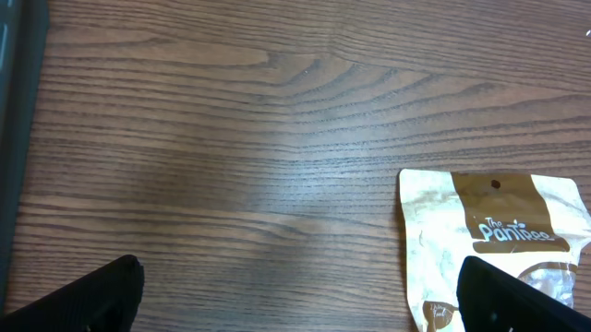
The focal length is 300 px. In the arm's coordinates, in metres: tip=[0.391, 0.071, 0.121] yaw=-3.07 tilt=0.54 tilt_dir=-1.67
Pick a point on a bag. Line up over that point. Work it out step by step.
Bag: at (510, 219)
Going straight down, the gripper lands at: (277, 225)
Error right in the image ≈ 0.177 m
Error up in the image ≈ 0.006 m
Image right, in the arm's axes = (cos(yaw), sin(yaw)) = (cos(-3.07), sin(-3.07)) = (-0.997, -0.072)
Image up, in the arm's axes = (-sin(yaw), cos(yaw)) = (0.072, -0.997)
Move = error right · image right + error up · image up = 0.177 · (-0.997, -0.072) + 0.006 · (0.072, -0.997) = (-0.176, -0.019) m
Target = tip + move = (0.391, 0.071) + (-0.176, -0.019) = (0.215, 0.052) m
Length of the move = √((-0.176)² + (-0.019)²) = 0.177 m
Lined up already (within 0.02 m)? 0.177 ≥ 0.02, so no
